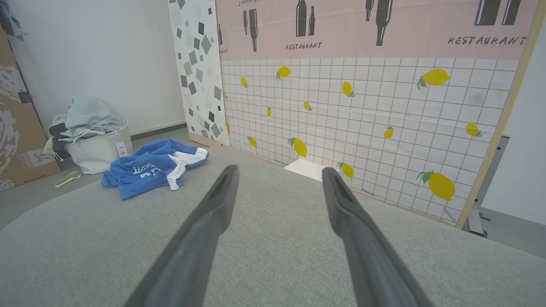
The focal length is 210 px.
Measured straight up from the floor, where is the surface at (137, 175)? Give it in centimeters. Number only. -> 3.1
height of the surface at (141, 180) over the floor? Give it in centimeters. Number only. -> 2.8
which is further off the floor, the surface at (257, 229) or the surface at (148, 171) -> surface at (148, 171)
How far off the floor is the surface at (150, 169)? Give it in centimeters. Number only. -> 3.9
